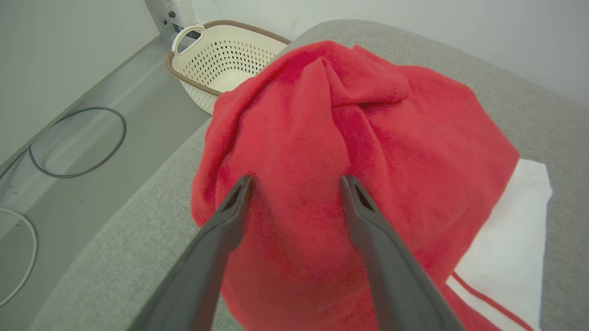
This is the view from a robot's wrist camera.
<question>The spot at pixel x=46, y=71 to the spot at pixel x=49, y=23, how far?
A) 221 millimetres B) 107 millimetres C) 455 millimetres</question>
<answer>B</answer>
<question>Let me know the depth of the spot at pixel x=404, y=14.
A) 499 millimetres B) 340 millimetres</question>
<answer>B</answer>
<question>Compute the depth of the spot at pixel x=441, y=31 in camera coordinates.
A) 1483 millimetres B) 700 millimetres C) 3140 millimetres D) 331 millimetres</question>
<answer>D</answer>
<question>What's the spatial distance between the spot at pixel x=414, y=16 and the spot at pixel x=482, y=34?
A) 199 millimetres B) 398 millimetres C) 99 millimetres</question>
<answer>C</answer>
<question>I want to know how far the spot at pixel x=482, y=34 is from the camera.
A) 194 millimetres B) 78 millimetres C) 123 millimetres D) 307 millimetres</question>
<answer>D</answer>
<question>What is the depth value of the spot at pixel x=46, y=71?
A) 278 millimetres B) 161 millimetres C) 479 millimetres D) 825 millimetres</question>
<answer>C</answer>
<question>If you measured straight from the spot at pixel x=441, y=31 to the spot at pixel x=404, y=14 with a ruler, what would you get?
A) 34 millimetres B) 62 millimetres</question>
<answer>B</answer>
